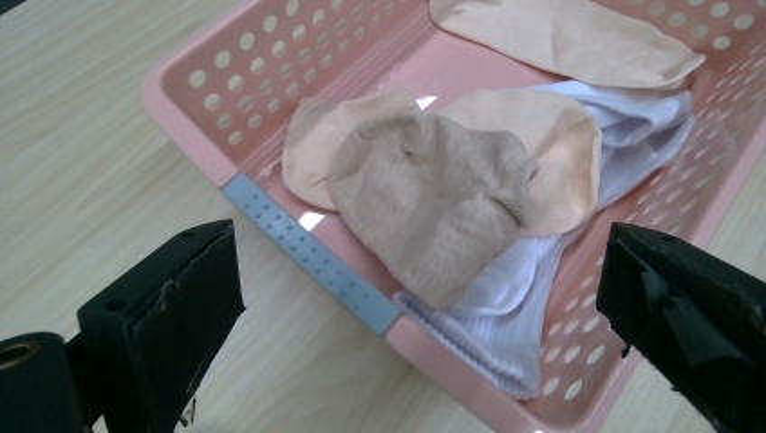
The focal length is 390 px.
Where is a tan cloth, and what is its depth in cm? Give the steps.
Pixel: (544, 116)
Endpoints: (501, 93), (586, 218)
Size in pixels = √((586 - 501)² + (218 - 93)²) = 151 px
Real size ≈ 8.2 cm
Depth = focal length × real size / size in pixels = 390 × 8.2 / 151 = 21.2 cm
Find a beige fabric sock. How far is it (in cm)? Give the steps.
Pixel: (429, 177)
Endpoints: (371, 248), (487, 132)
Size in pixels = √((487 - 371)² + (248 - 132)²) = 164 px
Real size ≈ 8.2 cm
Depth = focal length × real size / size in pixels = 390 × 8.2 / 164 = 19.5 cm
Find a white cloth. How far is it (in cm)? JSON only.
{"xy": [488, 327], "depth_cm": 18.9}
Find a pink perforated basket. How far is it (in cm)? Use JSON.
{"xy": [288, 49], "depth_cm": 21.0}
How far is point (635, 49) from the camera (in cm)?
26.5
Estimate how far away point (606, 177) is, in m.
0.225
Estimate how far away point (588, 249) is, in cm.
21.6
